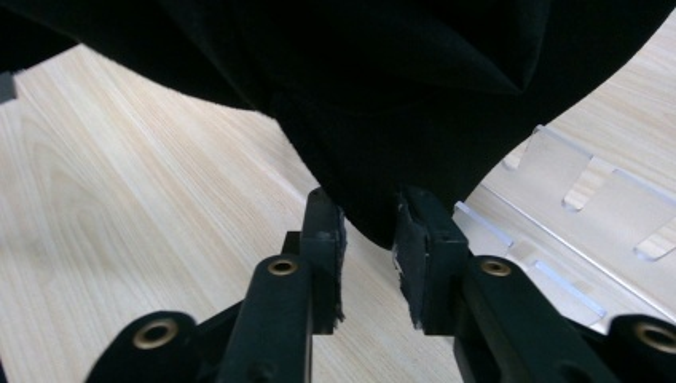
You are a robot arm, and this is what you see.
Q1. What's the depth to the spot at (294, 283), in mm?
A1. About 66 mm.

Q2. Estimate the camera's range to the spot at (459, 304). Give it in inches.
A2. The spot at (459, 304) sits about 2.9 in away.

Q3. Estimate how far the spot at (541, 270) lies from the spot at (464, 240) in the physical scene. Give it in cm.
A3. 16.2 cm

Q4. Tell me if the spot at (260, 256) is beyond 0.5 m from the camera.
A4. No.

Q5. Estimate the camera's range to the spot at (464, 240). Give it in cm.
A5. The spot at (464, 240) sits about 7.5 cm away.

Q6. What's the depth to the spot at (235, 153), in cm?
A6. I'd estimate 27.0 cm.

